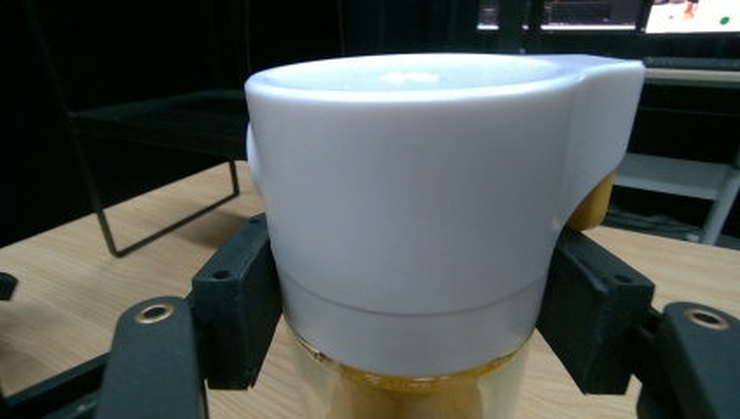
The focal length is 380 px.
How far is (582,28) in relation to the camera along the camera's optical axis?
1512 millimetres

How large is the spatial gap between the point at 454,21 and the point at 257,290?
1850mm

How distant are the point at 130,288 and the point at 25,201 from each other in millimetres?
837

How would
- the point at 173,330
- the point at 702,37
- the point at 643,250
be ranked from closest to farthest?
the point at 173,330 → the point at 643,250 → the point at 702,37

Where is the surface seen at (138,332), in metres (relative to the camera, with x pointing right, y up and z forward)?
(-0.037, -0.020, 0.060)

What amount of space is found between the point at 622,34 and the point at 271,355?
5.877 ft

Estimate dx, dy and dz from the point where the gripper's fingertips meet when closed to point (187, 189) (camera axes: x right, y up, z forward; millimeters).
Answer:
(-272, 35, 435)

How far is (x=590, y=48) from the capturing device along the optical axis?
1.548 m

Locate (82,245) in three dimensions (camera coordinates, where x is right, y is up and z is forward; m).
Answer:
(-0.310, -0.039, 0.407)

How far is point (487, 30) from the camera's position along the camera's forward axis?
1.621 meters

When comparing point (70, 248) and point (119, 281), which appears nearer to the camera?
point (119, 281)

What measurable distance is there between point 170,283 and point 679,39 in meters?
1.836

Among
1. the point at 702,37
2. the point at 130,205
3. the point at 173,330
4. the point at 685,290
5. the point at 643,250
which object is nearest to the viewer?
the point at 173,330

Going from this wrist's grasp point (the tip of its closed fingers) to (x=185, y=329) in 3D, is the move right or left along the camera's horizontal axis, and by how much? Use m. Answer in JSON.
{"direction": "left", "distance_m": 0.038}

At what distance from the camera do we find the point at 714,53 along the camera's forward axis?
4.439 ft

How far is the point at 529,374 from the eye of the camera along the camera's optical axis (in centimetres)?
25.0

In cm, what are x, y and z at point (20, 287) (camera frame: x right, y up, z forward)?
(-31.6, -7.1, 34.1)

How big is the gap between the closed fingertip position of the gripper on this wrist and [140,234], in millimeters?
414

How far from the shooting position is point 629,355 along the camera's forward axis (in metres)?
0.066

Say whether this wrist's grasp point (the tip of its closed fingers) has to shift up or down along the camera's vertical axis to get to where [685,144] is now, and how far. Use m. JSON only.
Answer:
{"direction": "up", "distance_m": 0.213}

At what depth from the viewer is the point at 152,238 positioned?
1.364 ft

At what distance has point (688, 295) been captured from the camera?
323 mm

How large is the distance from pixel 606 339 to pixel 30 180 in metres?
1.195

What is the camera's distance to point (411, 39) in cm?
188.3

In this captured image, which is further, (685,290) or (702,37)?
(702,37)

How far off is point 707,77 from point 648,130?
238 mm

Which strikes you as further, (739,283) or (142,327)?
(739,283)
